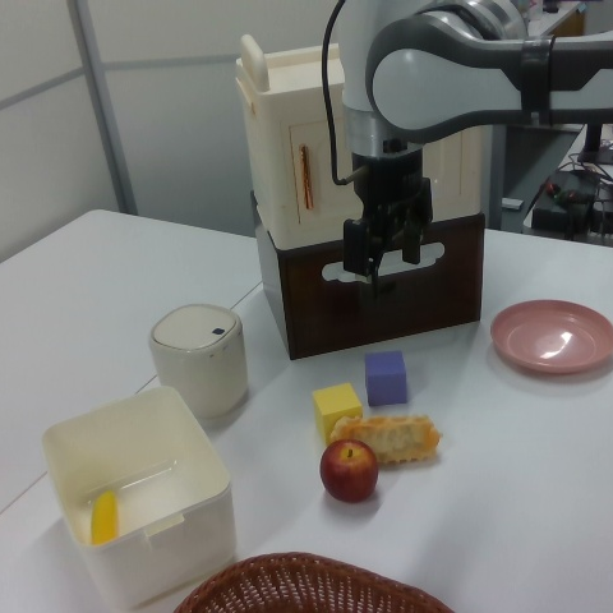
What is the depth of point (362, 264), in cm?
83.2
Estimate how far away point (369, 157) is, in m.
0.823
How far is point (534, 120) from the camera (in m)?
0.613
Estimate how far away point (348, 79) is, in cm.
77.1
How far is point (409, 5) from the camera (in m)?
0.710
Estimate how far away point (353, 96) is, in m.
0.770
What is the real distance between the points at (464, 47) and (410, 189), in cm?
22.5
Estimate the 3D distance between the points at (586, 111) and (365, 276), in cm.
32.9
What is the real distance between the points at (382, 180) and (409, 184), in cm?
3.0
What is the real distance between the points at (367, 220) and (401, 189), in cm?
4.8
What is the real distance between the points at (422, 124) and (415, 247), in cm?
29.4
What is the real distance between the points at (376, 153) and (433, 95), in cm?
17.8
